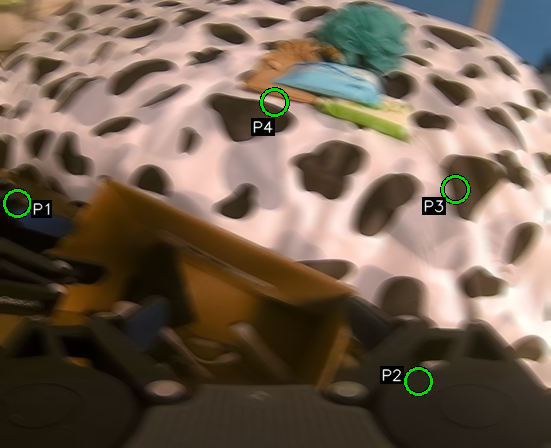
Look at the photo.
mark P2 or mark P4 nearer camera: mark P2
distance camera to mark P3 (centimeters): 28.5
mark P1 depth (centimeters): 17.0
